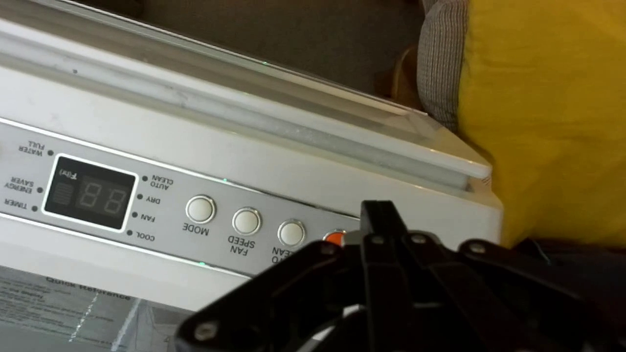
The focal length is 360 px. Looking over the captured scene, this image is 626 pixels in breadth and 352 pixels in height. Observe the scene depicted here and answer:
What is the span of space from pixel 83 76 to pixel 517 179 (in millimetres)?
494

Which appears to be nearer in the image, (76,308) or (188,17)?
(76,308)

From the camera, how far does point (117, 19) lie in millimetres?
318

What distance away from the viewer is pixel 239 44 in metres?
0.968

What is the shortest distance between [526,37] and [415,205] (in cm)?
34.5

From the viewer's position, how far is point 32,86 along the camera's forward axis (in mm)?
187

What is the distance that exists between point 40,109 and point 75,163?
3.3cm

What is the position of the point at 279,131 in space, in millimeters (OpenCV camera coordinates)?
(-20, -27, 207)

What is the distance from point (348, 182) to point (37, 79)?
17.3 cm

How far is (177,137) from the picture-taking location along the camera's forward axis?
195mm

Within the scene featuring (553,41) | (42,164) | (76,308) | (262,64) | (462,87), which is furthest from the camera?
(462,87)

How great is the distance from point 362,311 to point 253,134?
13.1 cm

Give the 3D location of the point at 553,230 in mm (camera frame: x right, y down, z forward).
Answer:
(347, 75, 522)

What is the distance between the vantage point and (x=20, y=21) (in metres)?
0.199

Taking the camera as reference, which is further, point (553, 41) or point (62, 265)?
point (553, 41)

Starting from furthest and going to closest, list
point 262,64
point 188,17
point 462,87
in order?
point 188,17 → point 462,87 → point 262,64

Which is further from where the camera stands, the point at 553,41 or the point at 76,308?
the point at 553,41

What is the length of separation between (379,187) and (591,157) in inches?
15.80

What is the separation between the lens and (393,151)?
0.210 meters

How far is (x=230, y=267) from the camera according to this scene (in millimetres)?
204

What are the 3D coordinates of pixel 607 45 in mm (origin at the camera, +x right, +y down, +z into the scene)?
(324, -148, 400)

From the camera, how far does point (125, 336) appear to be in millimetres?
240

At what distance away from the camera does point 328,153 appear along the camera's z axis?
20.8 cm
